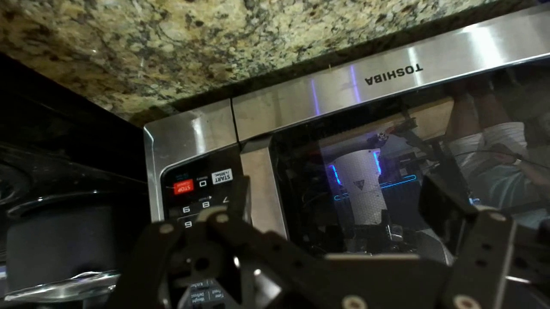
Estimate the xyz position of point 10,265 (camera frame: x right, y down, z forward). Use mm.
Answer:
(-321, 134, 381)

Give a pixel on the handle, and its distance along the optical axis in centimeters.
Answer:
[263,188], 24.5 centimeters

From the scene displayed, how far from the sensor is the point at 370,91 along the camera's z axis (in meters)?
0.28

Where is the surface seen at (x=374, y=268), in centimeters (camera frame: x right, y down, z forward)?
(2.8, 3.3, 9.1)

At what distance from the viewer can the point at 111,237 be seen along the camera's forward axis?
15.89 inches

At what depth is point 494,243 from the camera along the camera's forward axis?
0.09 m

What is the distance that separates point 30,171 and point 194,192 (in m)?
0.16

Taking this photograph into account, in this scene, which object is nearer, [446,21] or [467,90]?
[467,90]

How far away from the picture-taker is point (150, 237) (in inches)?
4.01

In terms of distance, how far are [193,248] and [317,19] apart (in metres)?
0.23

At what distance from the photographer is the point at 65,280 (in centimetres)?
36.5

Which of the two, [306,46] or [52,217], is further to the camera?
[52,217]

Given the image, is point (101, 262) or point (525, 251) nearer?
point (525, 251)

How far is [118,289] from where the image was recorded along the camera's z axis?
3.19 inches

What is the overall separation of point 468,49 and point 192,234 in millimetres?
276

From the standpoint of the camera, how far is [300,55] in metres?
0.31

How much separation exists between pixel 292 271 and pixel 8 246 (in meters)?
0.46

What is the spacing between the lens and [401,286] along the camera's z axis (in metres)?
0.09
